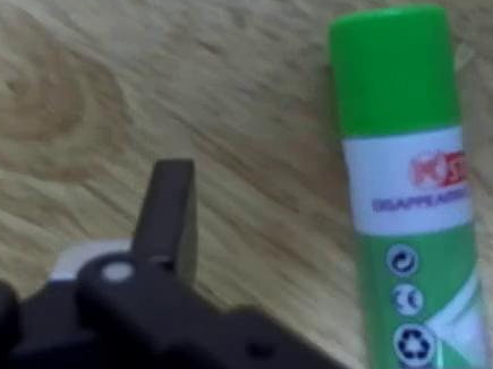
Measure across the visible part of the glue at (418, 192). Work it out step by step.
Physical size ~ 2.4 cm
Edges: (350, 201), (469, 186)
Size in the image = sqrt((469 - 350)**2 + (201 - 186)**2) = 120 px
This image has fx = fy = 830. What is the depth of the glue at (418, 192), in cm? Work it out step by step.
Depth = focal length * physical size / size in the image = 830 * 2.4 / 120 = 16.6 cm
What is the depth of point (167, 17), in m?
0.188
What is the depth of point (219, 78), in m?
0.189
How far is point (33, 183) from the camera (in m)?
0.187
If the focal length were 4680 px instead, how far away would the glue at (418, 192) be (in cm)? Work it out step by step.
Depth = focal length * physical size / size in the image = 4680 * 2.4 / 120 = 93.6 cm
